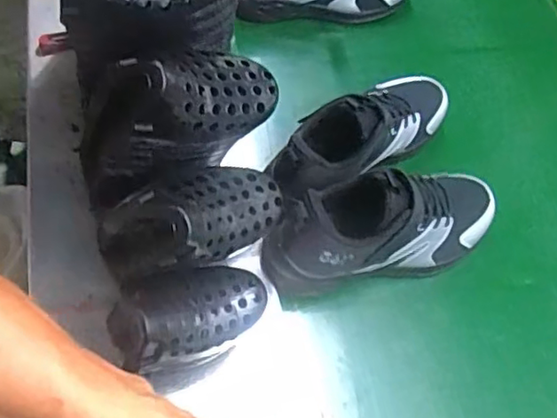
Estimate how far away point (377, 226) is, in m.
0.590
